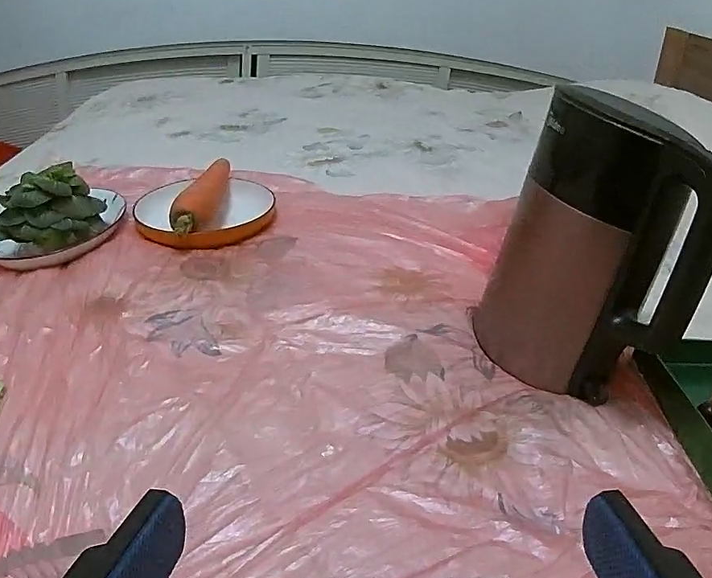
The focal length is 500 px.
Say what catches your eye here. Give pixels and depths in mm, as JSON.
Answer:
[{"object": "sheet", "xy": [343, 423], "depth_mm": 317}]

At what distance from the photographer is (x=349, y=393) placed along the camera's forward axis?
344mm

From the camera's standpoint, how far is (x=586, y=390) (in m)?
0.377

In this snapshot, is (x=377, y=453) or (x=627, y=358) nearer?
(x=377, y=453)

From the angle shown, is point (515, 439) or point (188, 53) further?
point (188, 53)

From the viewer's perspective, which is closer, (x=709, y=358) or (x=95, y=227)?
(x=709, y=358)

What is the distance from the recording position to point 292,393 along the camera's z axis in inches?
13.38

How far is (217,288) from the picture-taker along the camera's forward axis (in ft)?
1.456

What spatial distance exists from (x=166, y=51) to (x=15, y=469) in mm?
1950

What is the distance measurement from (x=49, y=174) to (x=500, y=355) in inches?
20.18

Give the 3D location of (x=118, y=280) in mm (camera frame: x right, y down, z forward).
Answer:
(-227, -14, 435)

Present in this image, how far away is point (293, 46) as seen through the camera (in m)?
1.844

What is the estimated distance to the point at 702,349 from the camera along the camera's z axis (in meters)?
0.421

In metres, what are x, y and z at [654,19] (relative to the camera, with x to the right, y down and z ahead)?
(1.355, -1.328, 1.758)

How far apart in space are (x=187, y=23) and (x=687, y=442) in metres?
2.066

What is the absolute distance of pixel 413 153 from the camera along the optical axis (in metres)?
0.860

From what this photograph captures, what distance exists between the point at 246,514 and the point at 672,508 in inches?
10.95

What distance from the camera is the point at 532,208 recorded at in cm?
36.4
